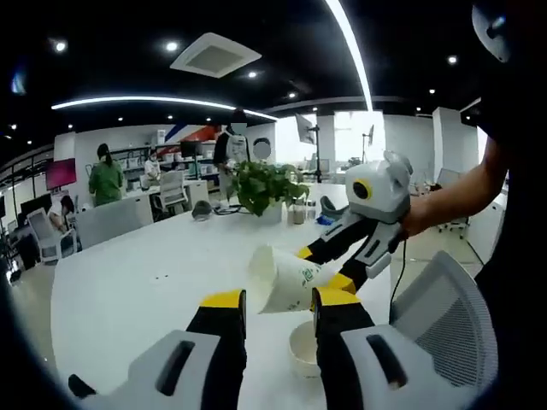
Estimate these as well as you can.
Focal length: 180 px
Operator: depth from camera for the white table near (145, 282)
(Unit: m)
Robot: Close to 0.41 m.
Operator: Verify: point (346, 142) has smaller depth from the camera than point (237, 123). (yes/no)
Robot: no
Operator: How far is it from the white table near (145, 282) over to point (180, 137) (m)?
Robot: approx 6.10 m
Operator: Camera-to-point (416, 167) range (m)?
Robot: 4.12 m, roughly.
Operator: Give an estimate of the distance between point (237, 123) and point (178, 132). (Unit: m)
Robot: Close to 4.70 m.
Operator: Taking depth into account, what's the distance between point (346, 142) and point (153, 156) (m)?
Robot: Looks like 5.61 m.
